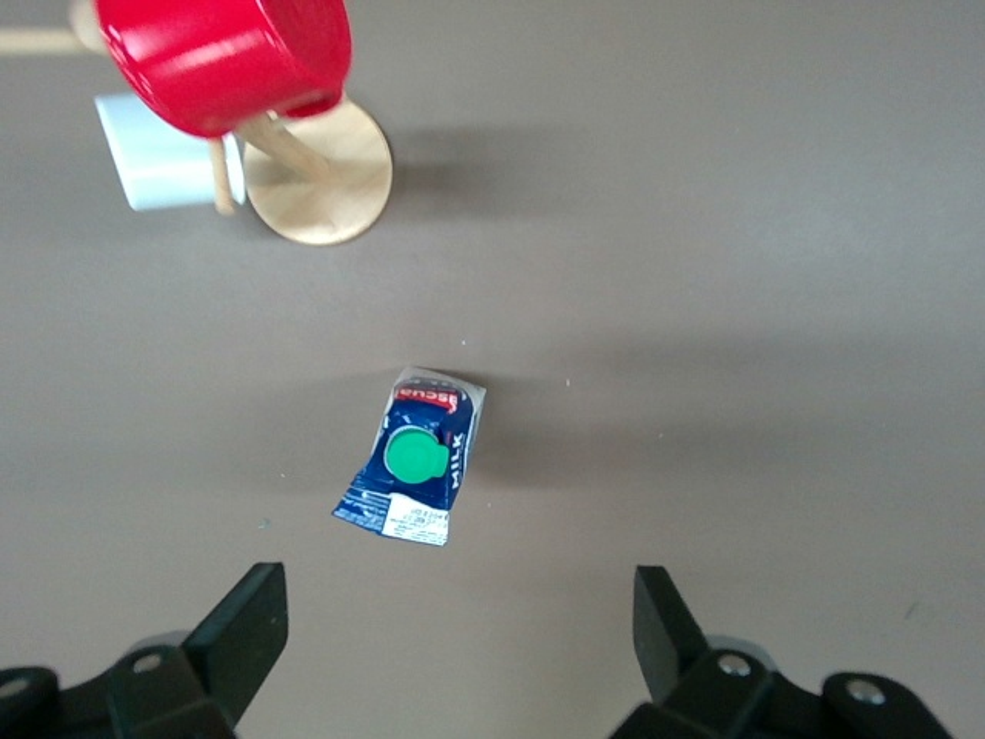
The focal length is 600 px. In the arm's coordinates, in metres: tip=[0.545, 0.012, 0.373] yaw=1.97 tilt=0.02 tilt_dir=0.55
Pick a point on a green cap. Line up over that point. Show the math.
Green cap: pixel (416, 458)
Going straight down, the gripper lands at: (485, 402)
Gap right in the image ≈ -0.036 m
Gap up in the image ≈ -0.003 m
Image right, in the arm's axes = (cos(yaw), sin(yaw)) = (cos(1.97), sin(1.97)) = (-0.389, 0.921)
Image up, in the arm's axes = (-sin(yaw), cos(yaw)) = (-0.921, -0.389)
Move = gap right * image right + gap up * image up = -0.036 * (-0.389, 0.921) + (-0.003) * (-0.921, -0.389) = (0.017, -0.032) m
New position = tip + move = (0.545, 0.012) + (0.017, -0.032) = (0.562, -0.020) m
Length of the move = sqrt(0.017^2 + (-0.032)^2) = 0.036 m
Lined up to begin with (within 0.02 m)? 0.036 >= 0.02, so no
